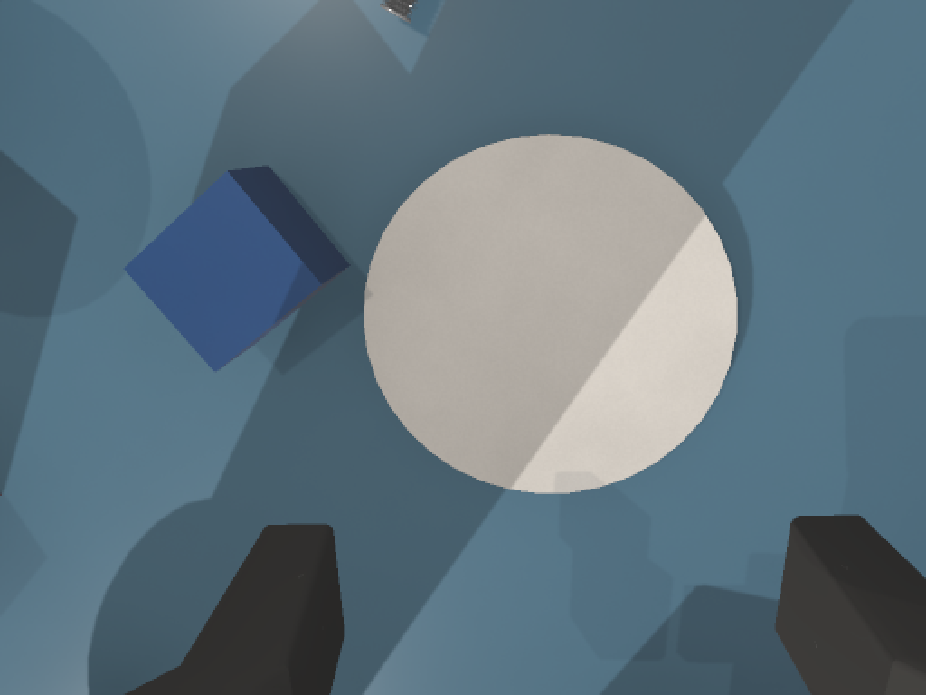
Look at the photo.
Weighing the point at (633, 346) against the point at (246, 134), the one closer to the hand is the point at (633, 346).
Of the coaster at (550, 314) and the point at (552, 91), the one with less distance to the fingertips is the coaster.
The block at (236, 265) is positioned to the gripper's left.
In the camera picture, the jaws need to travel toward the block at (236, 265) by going up.
